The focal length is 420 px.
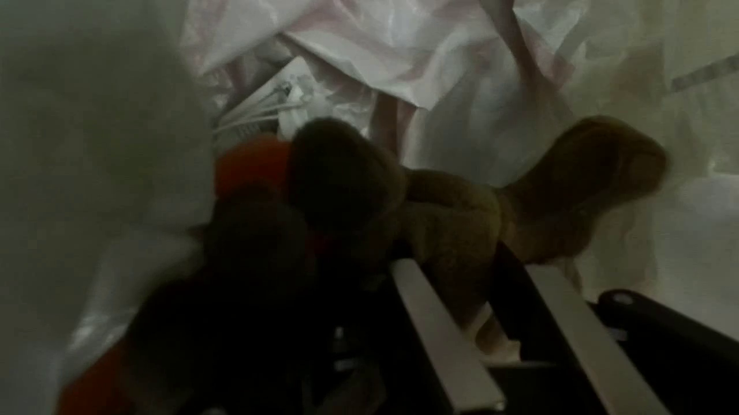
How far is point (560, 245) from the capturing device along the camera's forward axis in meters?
0.15

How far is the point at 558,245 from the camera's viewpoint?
0.479 ft

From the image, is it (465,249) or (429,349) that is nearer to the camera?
(429,349)

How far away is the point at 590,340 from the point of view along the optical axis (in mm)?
95

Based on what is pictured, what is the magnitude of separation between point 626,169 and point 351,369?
0.10 metres

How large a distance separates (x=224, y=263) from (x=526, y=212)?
99mm

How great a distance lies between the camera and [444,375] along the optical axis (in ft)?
0.26

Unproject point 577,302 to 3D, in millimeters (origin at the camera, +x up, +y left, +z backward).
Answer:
(-24, -54, -111)

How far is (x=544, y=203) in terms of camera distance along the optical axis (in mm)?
144

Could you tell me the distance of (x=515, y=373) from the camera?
3.63 inches

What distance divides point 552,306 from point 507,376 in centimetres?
2.7

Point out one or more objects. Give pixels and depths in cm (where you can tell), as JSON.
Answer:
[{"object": "orange plush toy", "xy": [254, 158]}, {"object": "tan-brown plush toy", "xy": [454, 225], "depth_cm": 12.9}]

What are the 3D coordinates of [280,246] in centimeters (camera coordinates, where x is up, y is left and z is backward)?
(-0.9, 2.1, -9.9)

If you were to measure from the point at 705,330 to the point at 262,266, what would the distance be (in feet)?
0.37

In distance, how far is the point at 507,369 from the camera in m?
0.09

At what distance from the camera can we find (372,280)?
0.12 metres
